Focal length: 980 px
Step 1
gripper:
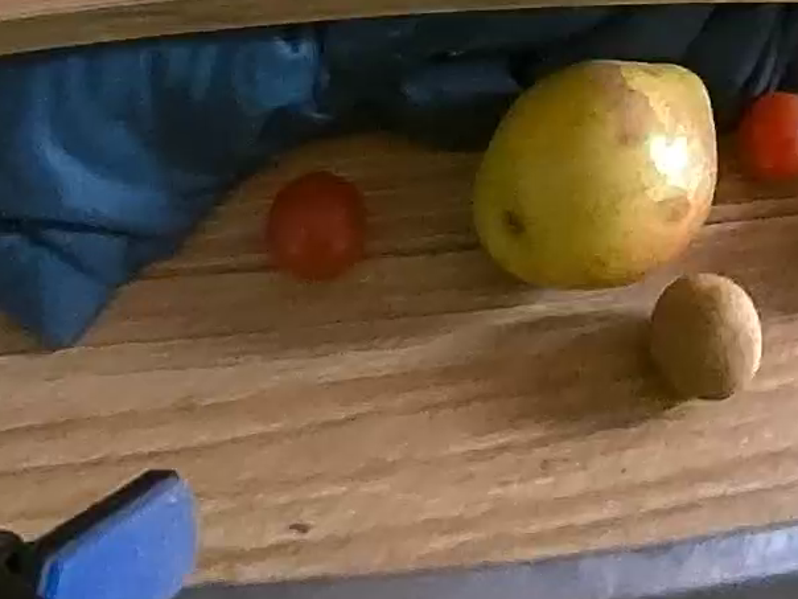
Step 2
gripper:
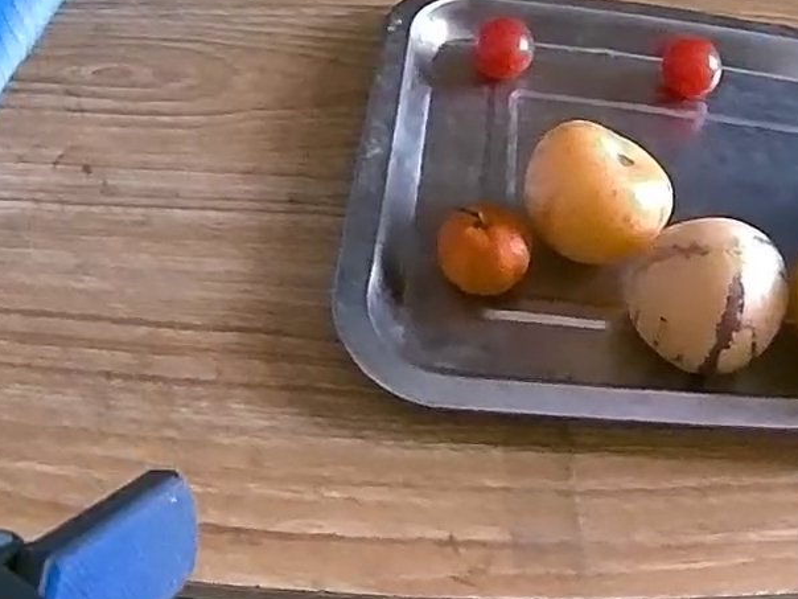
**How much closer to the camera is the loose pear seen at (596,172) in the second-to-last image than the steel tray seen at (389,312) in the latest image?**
96 mm

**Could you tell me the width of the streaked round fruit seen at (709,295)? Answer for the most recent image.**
approx. 48 mm

